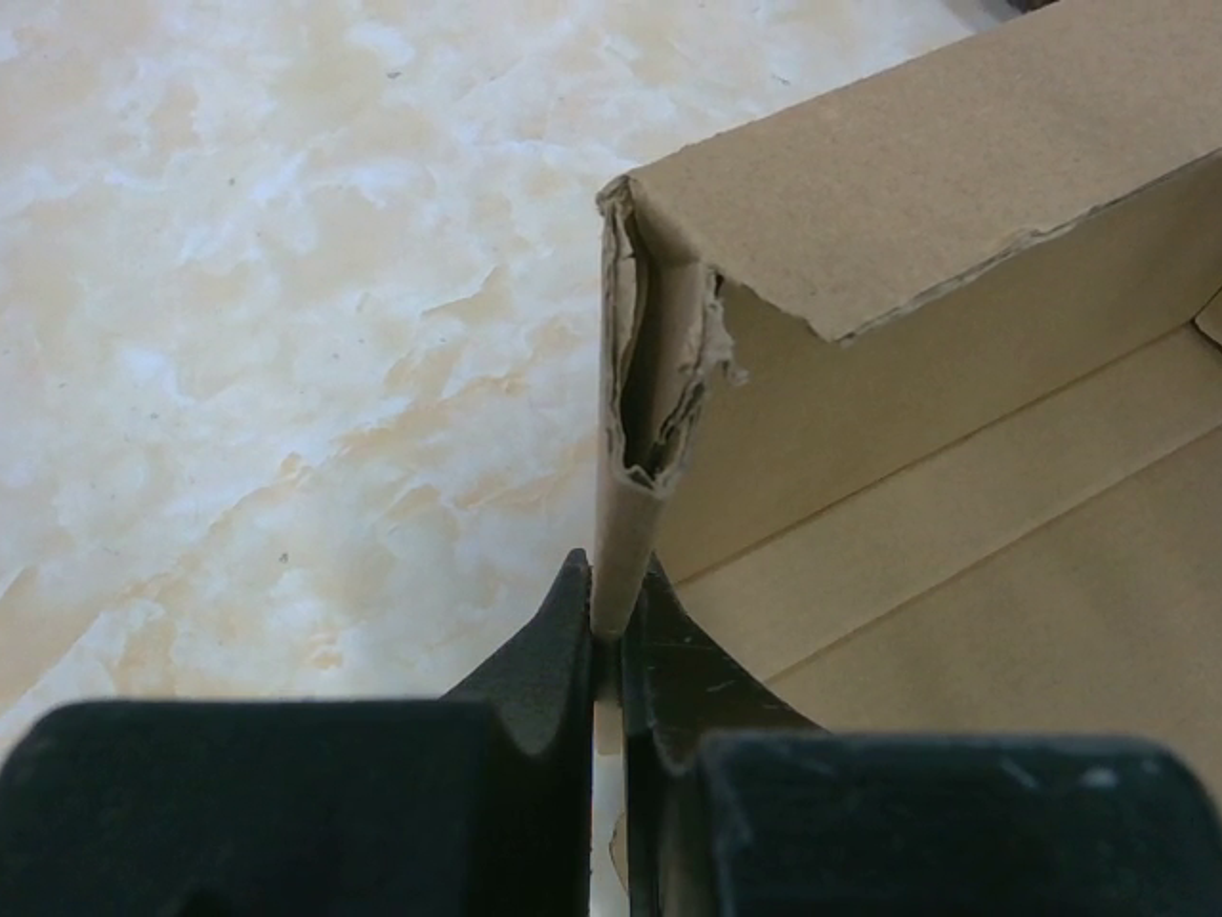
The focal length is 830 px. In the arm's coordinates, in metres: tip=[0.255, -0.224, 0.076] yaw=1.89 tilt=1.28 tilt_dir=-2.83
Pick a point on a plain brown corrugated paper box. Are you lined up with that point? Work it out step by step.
Plain brown corrugated paper box: pixel (991, 533)
Spot straight below the gripper: (614, 565)
Error right in the picture ≈ 0.100 m
Error up in the picture ≈ 0.026 m
Picture right, in the arm's axes = (cos(yaw), sin(yaw)) = (cos(1.89), sin(1.89)) = (-0.314, 0.949)
Picture up, in the arm's axes = (-sin(yaw), cos(yaw)) = (-0.949, -0.314)
Move = error right * picture right + error up * picture up = 0.100 * (-0.314, 0.949) + 0.026 * (-0.949, -0.314) = (-0.056, 0.087) m
Target = tip + move = (0.255, -0.224) + (-0.056, 0.087) = (0.199, -0.137) m
Length of the move = sqrt((-0.056)^2 + 0.087^2) = 0.103 m
Lined up (within 0.02 m)? 0.103 >= 0.02, so no
